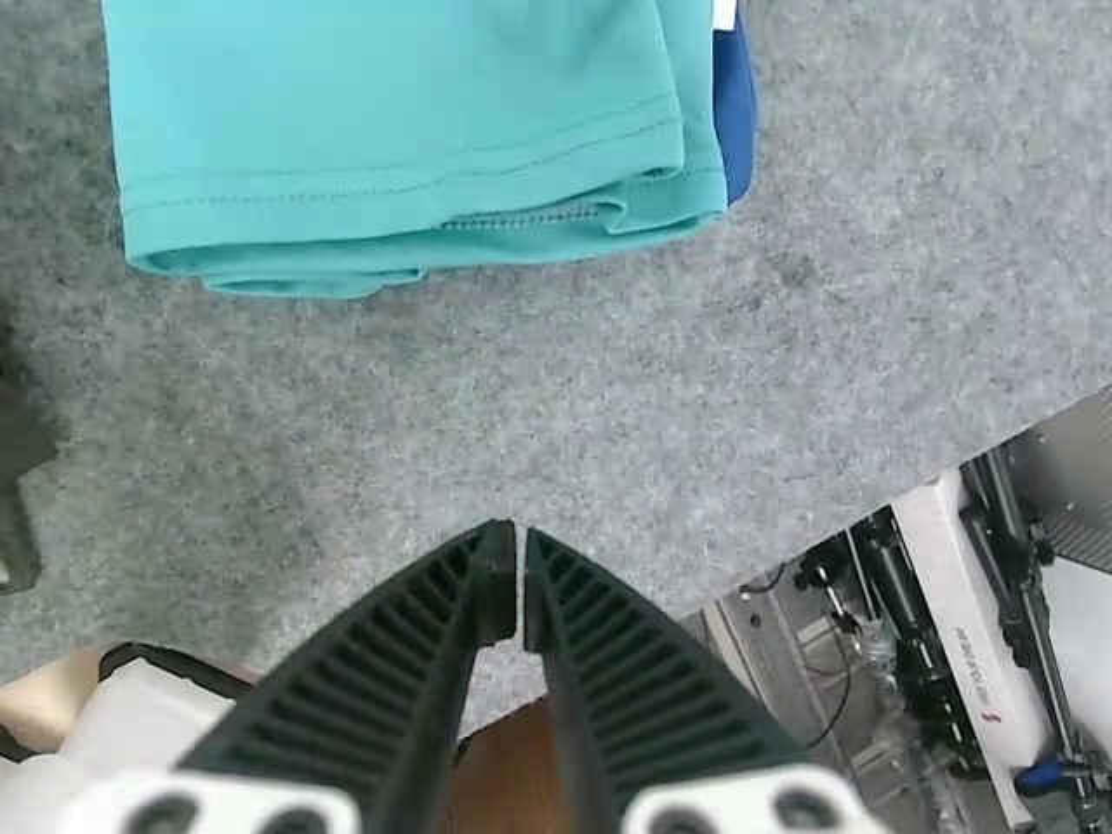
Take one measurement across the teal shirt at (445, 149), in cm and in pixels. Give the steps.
True span ~ 16.5 cm
Edges: (113, 149), (756, 149)
Apparent span = 756 - 113 = 643 px
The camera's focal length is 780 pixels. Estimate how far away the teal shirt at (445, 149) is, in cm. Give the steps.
Distance from the camera = focal length * true span / apparent span = 780 * 16.5 / 643 = 20.0 cm
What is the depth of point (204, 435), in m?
0.25
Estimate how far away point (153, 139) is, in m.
0.18
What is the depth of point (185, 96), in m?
0.18
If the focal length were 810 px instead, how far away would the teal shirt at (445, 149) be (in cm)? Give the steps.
Distance from the camera = focal length * true span / apparent span = 810 * 16.5 / 643 = 20.8 cm
